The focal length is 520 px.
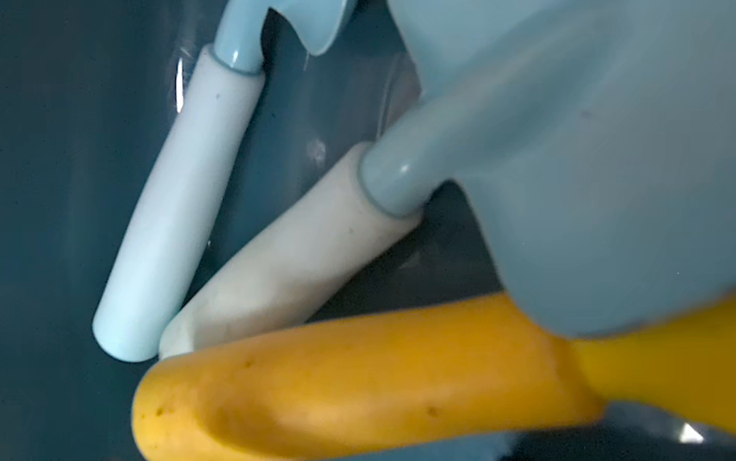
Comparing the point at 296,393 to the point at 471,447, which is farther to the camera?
the point at 471,447

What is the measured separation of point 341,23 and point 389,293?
0.175 ft

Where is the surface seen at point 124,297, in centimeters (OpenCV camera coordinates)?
(-6.8, 1.7, 13.9)

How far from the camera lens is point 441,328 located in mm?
81

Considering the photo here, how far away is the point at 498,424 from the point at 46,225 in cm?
13.1

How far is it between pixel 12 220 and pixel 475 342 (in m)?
0.129

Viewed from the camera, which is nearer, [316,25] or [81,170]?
[316,25]

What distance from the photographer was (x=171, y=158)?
0.128 m

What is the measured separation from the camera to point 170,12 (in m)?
0.134

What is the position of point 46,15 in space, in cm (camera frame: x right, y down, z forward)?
(-7.8, -4.8, 11.5)

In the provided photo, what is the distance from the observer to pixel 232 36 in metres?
0.115

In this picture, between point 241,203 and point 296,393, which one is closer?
point 296,393

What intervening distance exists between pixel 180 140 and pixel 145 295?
4.2 centimetres

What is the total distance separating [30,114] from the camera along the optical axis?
124 mm

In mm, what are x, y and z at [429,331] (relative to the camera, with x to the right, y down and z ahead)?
(9, 14, 81)

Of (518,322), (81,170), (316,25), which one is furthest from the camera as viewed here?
(81,170)

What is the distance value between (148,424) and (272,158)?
0.065 m

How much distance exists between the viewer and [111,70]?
5.21 inches

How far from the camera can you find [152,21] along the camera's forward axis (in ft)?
0.435

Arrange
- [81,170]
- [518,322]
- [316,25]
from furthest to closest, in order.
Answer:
1. [81,170]
2. [316,25]
3. [518,322]

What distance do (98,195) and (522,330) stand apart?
126 millimetres

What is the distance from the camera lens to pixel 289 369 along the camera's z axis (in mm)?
88

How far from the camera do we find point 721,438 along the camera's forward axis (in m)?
0.079
